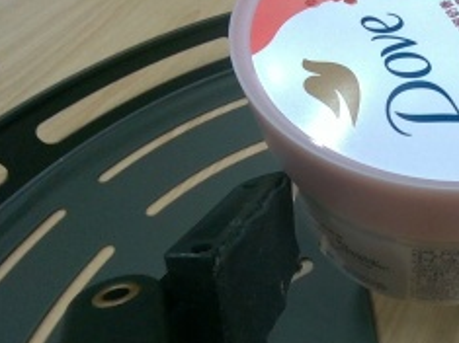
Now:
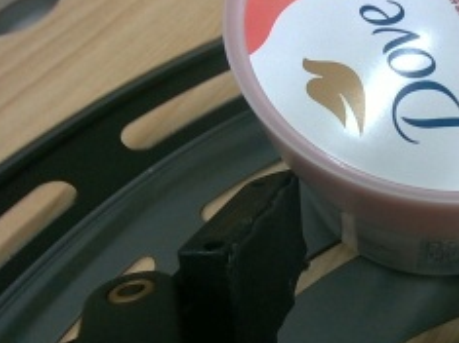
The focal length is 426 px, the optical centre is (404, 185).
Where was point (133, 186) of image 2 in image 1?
[49, 170]
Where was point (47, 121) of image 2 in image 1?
out of view
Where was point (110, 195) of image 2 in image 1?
[32, 177]
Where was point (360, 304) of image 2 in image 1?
[203, 206]
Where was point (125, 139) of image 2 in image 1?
[41, 139]
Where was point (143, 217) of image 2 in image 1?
[57, 187]
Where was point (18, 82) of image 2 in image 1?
out of view
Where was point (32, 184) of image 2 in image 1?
out of view
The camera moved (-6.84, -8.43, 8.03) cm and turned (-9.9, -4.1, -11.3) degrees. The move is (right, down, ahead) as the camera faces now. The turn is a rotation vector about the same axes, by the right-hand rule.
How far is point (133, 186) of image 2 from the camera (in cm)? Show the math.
In image 1: (49, 170)
Lens distortion: small
Without the rotation = (49, 170) rotated by (9.9, 4.1, 11.3) degrees = (103, 33)
Parallax in y = 33 - 186 = -153 px
Pixels from centre = 33 - 185 = -152 px
Depth = (focal length * move down - pixels from centre * move ahead) / parallax = (426 * (-8.43) - (-152) * 8.03) / (-153) = (-3591.18 - (-1220.56)) / (-153) = -2370.62 / (-153) = 15.5 cm
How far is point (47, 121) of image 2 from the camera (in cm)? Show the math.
In image 1: out of view, so can't triangulate
Estimated depth ≈ 17.1 cm
